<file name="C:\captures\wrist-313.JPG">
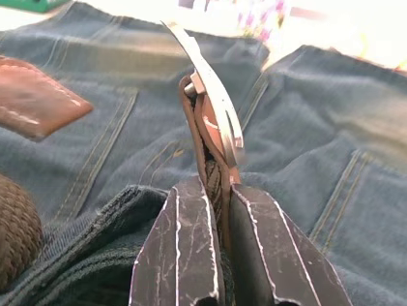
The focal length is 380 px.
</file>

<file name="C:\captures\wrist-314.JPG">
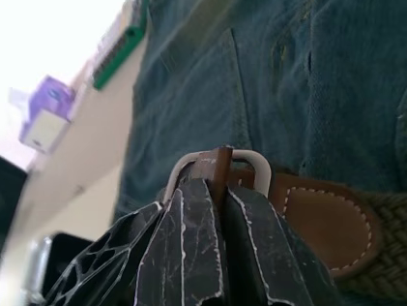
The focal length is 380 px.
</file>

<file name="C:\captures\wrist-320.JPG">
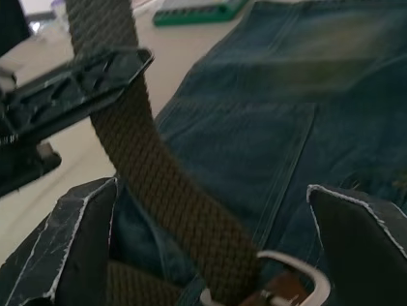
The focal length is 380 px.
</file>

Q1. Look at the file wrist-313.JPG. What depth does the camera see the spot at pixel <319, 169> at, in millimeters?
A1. Roughly 251 millimeters

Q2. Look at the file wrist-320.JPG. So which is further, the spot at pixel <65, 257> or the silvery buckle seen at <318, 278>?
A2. The silvery buckle seen at <318, 278>

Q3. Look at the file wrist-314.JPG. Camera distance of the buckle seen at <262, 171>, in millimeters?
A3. Roughly 119 millimeters

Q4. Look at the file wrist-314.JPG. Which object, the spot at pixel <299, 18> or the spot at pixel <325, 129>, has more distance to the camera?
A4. The spot at pixel <299, 18>

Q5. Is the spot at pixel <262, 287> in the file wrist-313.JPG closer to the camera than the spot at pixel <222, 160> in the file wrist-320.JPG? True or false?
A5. True

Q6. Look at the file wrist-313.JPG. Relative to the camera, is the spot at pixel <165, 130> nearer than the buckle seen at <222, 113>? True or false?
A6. False

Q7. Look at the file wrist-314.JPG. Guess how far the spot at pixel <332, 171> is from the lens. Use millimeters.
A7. Roughly 168 millimeters

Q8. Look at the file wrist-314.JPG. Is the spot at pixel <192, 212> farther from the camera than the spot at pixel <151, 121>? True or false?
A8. False

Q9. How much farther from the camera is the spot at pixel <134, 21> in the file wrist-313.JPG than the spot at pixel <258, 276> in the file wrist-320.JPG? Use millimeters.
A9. 317 millimeters

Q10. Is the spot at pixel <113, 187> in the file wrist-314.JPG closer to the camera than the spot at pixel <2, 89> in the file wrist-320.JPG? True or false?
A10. False

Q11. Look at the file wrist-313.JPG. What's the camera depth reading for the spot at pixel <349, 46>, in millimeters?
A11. Roughly 524 millimeters

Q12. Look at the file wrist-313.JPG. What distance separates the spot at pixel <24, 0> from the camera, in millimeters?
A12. Roughly 465 millimeters

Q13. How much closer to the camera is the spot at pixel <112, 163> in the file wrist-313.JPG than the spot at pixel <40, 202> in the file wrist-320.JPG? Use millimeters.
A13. 128 millimeters

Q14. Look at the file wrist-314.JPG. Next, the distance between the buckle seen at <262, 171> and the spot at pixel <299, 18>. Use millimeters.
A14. Roughly 147 millimeters

